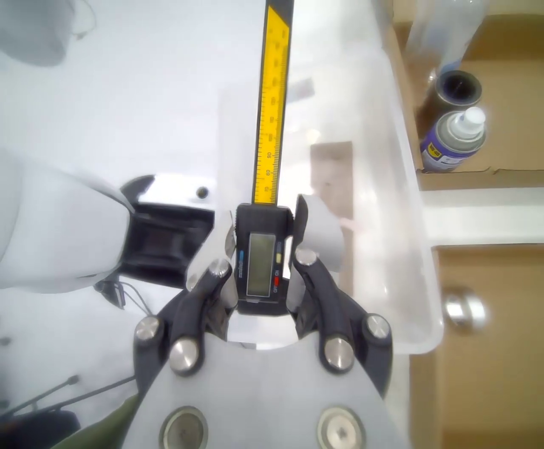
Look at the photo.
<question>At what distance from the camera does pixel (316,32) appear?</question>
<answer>35.4 cm</answer>
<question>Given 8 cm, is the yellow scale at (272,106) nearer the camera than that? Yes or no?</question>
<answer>no</answer>
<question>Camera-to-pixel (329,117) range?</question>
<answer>31.1 cm</answer>
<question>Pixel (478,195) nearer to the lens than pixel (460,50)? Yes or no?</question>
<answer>no</answer>
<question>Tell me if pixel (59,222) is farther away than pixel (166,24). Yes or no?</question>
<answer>no</answer>
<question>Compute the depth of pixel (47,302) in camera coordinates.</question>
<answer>135.4 cm</answer>
